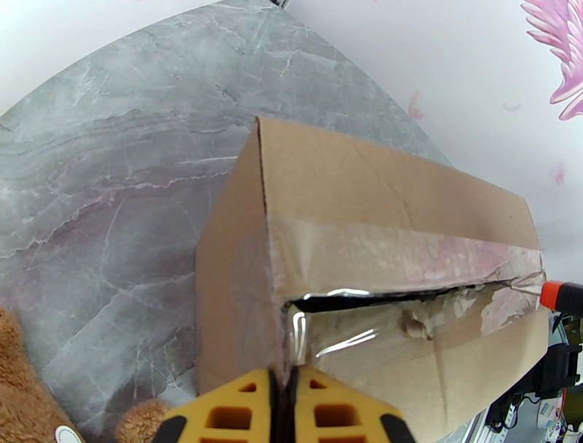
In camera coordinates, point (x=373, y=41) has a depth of 46 centimetres.
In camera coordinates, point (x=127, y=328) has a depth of 20 centimetres.
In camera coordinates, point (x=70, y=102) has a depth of 23 centimetres.
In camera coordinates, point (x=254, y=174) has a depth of 10 centimetres.
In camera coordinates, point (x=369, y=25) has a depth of 44 centimetres.
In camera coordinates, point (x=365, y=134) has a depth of 39 centimetres.
